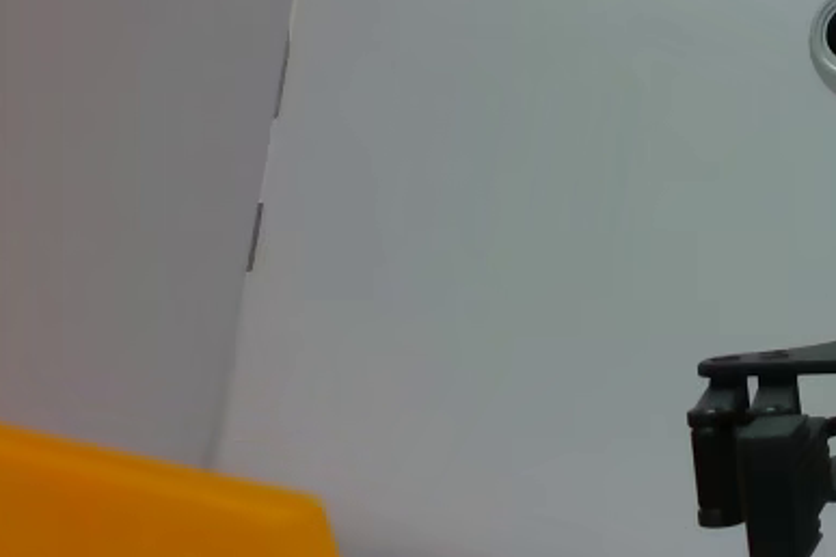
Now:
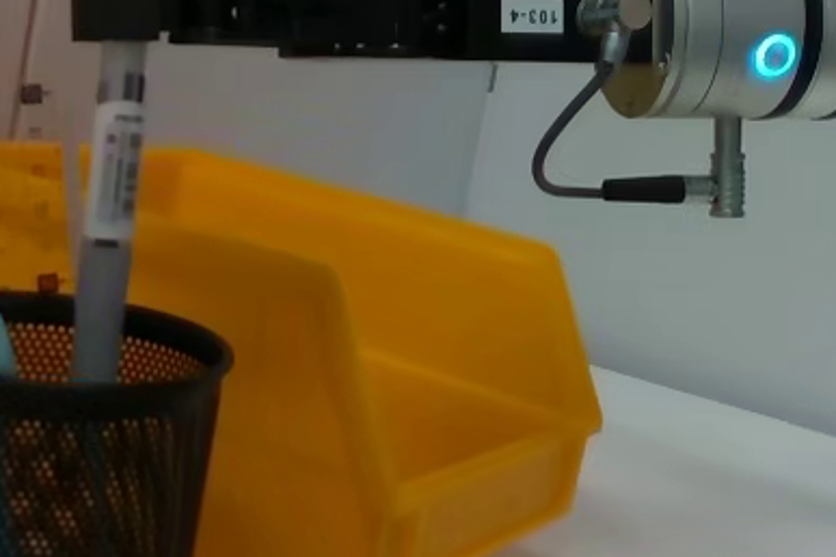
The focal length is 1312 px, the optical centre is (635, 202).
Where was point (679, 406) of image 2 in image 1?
out of view
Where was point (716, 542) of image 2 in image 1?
out of view
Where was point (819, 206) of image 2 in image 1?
[609, 378]
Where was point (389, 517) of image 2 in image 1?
out of view
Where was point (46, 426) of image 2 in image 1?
out of view
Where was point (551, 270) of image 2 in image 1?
[319, 527]
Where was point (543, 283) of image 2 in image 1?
[309, 544]
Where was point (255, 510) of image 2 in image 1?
out of view
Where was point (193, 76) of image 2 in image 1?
out of view
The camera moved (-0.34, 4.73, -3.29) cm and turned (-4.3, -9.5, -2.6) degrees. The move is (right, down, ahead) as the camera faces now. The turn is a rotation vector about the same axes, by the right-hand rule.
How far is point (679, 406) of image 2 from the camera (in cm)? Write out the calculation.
Same point in image 1: out of view, so can't triangulate
Depth ≈ 79.7 cm
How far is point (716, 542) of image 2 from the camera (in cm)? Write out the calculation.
Same point in image 1: out of view, so can't triangulate
Depth ≈ 58.0 cm
